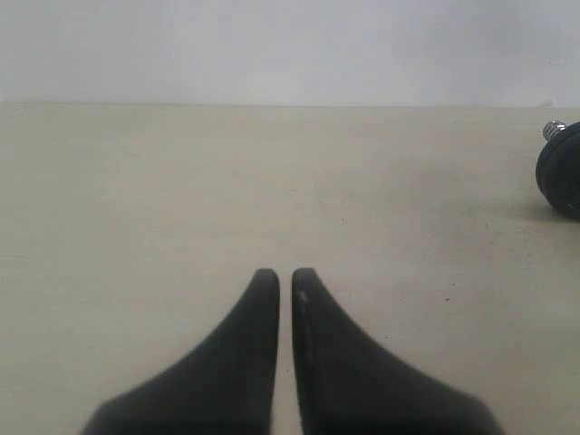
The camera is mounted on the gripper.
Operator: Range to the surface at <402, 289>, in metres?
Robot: 0.355 metres
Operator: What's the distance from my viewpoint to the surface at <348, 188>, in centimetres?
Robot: 48.3 centimetres
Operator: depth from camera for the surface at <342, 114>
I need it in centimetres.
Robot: 65.3 centimetres
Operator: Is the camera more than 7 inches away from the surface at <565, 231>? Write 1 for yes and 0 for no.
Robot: 1
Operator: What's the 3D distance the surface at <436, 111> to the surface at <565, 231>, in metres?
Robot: 0.291 metres
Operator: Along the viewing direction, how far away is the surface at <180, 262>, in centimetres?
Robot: 38.6 centimetres
